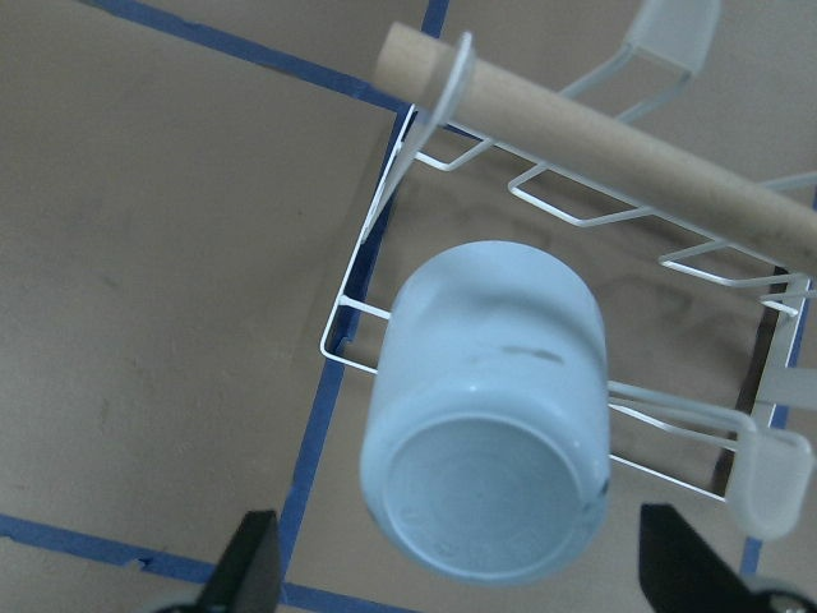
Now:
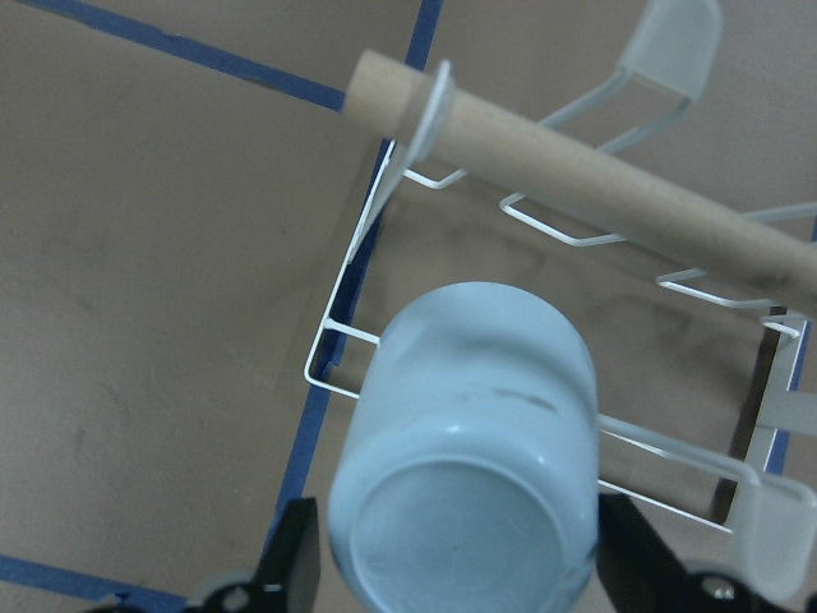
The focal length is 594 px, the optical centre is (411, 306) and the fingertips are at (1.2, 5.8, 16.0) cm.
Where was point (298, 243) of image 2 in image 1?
[313, 224]
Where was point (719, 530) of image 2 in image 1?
[718, 501]
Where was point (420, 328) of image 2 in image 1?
[438, 286]
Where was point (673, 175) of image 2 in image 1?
[676, 142]
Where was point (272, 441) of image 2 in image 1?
[289, 413]
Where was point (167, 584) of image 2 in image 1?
[189, 550]
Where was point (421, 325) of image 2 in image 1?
[439, 282]
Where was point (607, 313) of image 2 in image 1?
[611, 292]
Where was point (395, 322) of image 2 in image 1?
[411, 282]
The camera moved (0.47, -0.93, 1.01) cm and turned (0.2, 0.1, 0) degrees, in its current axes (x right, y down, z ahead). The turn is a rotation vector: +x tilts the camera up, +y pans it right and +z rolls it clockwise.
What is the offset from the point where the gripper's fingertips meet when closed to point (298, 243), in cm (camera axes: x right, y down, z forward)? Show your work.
Match in image 1: (313, 224)
Lens distortion: small
Corrected for the turn = (313, 224) rotated by (-0.2, -0.1, 0) degrees = (312, 226)
Disparity in y = 226 - 243 = -17 px
Pixels from centre = 226 - 306 = -80 px
Depth = (focal length × move down - pixels from centre × move ahead) / disparity = (594 × (-0.93) - (-80) × 1.01) / (-17) = (-552.42 - (-80.8)) / (-17) = -471.62 / (-17) = 27.7 cm
Right of the camera = (x - centre x) × depth / focal length = (298 - 411) × 27.7 / 594 = -5.3 cm
Down from the camera = (y - centre y) × depth / focal length = (243 - 306) × 27.7 / 594 = -2.9 cm
Offset = (right, down, depth) - fingertips = (-5.3, -2.9, 27.7) - (1.2, 5.8, 16.0) = (-6.5, -8.7, 11.7) cm
Between the fingers? no
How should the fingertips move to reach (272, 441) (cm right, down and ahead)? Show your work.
Match in image 1: (289, 413)
Lens distortion: small
Corrected for the turn = (289, 413) rotated by (-0.2, -0.1, 0) degrees = (288, 415)
Disparity in y = 415 - 441 = -26 px
Pixels from centre = 415 - 306 = 109 px
Depth = (focal length × move down - pixels from centre × move ahead) / disparity = (594 × (-0.93) - 109 × 1.01) / (-26) = (-552.42 - 110.09) / (-26) = -662.51 / (-26) = 25.5 cm
Right of the camera = (x - centre x) × depth / focal length = (272 - 411) × 25.5 / 594 = -6.0 cm
Down from the camera = (y - centre y) × depth / focal length = (441 - 306) × 25.5 / 594 = 5.8 cm
Offset = (right, down, depth) - fingertips = (-6.0, 5.8, 25.5) - (1.2, 5.8, 16.0) = (-7.2, 0.0, 9.5) cm
Between the fingers? no
